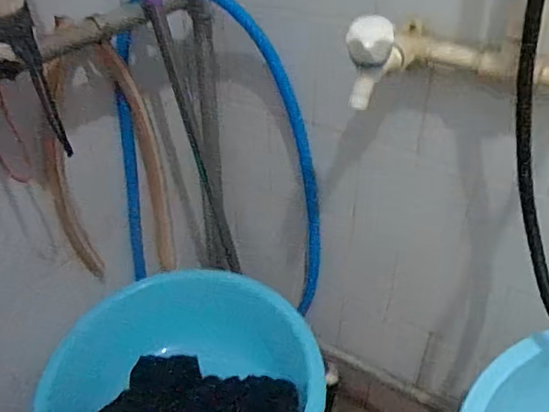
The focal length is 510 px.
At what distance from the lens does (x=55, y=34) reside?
57.3 cm

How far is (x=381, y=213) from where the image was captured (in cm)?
75.2

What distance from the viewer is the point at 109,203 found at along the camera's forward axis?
0.758m

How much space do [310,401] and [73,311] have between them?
0.421 m

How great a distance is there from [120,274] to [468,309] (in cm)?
54.1

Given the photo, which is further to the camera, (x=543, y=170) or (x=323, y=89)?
(x=323, y=89)

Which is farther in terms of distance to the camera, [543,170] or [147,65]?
[147,65]

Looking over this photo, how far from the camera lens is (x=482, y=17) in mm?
531

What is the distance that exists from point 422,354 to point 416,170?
1.104 feet

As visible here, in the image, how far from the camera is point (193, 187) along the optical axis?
2.791ft

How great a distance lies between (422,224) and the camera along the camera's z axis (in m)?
0.731

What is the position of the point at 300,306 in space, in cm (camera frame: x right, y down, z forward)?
(4.7, 18.3, 94.0)

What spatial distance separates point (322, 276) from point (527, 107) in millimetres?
464

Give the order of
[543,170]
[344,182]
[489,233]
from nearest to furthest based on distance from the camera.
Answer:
1. [543,170]
2. [489,233]
3. [344,182]

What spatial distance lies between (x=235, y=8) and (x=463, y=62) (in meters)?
0.288

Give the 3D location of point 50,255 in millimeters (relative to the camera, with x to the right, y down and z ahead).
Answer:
(-320, 70, 709)

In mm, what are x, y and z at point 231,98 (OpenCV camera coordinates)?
(-68, -166, 789)

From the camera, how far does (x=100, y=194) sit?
0.735m

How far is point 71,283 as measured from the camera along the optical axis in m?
0.771

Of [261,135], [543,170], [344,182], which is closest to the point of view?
[543,170]

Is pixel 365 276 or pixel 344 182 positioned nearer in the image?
pixel 344 182

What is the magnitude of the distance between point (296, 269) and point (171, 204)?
0.277 meters

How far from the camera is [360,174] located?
72.9 centimetres
